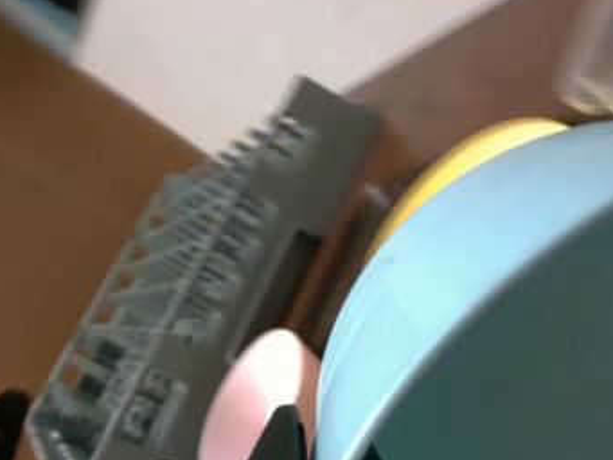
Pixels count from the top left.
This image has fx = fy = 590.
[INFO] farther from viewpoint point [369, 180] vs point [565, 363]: point [369, 180]
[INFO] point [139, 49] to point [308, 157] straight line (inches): 20.1
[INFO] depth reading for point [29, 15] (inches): 43.1
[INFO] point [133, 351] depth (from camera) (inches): 33.8
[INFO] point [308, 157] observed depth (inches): 23.5
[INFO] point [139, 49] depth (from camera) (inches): 37.9
